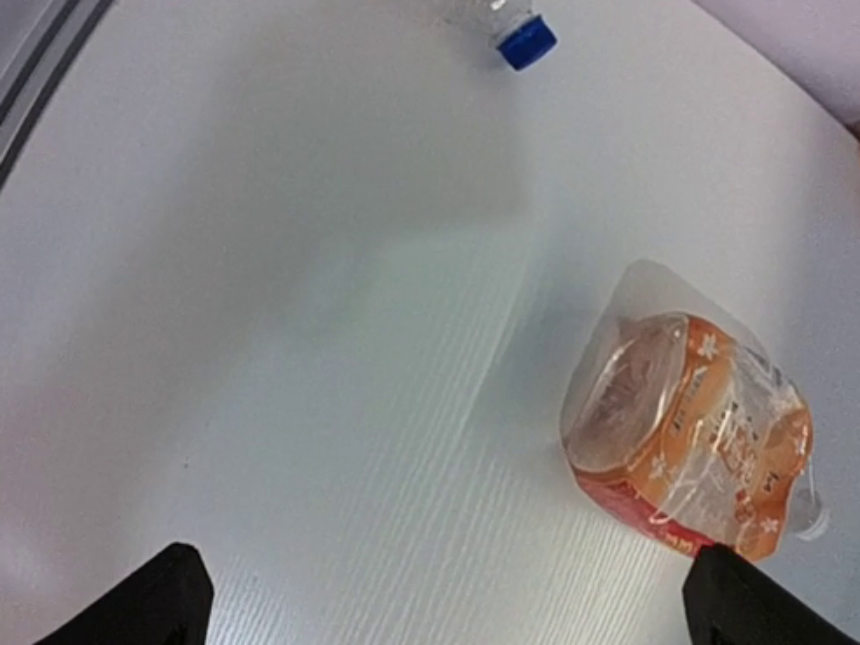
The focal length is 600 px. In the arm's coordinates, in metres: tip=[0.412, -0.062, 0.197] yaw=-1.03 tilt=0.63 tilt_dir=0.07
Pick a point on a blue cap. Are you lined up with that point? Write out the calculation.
Blue cap: at (532, 39)
Where the gripper would land if lowered straight down: (320, 434)
Error right in the image ≈ 0.101 m
Error up in the image ≈ 0.204 m
Image right, in the arm's axes = (cos(yaw), sin(yaw)) = (cos(-1.03), sin(-1.03)) = (0.515, -0.857)
Image up, in the arm's axes = (-sin(yaw), cos(yaw)) = (0.857, 0.515)
Move = error right × image right + error up × image up = 0.101 × (0.515, -0.857) + 0.204 × (0.857, 0.515) = (0.227, 0.019) m
Goal = tip + move = (0.412, -0.062) + (0.227, 0.019) = (0.639, -0.043) m
Length of the move = √(0.227² + 0.019²) = 0.228 m
Lined up (within 0.02 m)? 0.228 ≥ 0.02, so no
